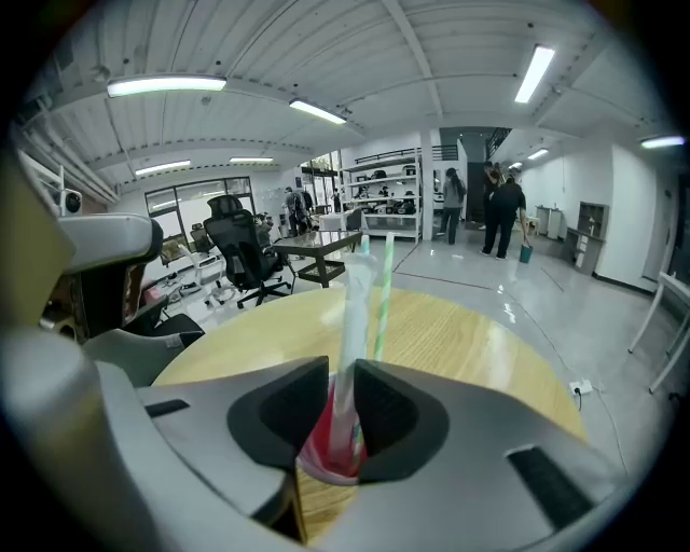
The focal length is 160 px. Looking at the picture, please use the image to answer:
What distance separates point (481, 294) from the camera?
130.2cm

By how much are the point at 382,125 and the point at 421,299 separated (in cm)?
425.0

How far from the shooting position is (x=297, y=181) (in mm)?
4790

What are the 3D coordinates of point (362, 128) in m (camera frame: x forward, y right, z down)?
(2.968, 0.393, -3.317)

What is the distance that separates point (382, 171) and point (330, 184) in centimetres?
246.6

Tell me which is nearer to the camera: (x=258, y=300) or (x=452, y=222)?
(x=258, y=300)

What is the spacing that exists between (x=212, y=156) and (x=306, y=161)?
249.6cm

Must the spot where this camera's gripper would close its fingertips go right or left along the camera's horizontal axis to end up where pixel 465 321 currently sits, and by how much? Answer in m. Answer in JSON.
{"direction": "right", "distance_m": 0.208}

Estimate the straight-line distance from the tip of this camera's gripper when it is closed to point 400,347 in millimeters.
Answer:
144

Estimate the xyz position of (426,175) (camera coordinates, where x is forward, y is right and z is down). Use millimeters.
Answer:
(2873, 1680, -2060)

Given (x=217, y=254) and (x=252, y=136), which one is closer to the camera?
(x=252, y=136)

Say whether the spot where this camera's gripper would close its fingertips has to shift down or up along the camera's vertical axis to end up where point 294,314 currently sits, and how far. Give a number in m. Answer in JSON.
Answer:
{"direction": "down", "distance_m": 0.026}

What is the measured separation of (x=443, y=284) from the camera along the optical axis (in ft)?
5.231

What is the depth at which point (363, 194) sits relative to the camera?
3.508 meters

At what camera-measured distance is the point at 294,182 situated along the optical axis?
476.1 cm

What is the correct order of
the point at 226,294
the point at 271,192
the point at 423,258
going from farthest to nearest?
1. the point at 271,192
2. the point at 423,258
3. the point at 226,294

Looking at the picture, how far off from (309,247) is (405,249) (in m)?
2.193

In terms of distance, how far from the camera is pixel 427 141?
2.567m

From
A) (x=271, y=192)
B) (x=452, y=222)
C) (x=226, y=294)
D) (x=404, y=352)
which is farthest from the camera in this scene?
(x=271, y=192)

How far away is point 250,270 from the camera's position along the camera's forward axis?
1212 millimetres

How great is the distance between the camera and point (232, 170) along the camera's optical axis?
3.639 meters

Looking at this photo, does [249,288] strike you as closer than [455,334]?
No

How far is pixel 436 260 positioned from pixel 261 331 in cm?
244.7

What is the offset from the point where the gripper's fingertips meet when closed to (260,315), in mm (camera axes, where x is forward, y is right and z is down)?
(199, -167, 31)

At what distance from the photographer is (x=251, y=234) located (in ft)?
3.672

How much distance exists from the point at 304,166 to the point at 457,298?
545.7 cm

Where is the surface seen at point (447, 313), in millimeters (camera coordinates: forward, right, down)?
(259, 183, 70)
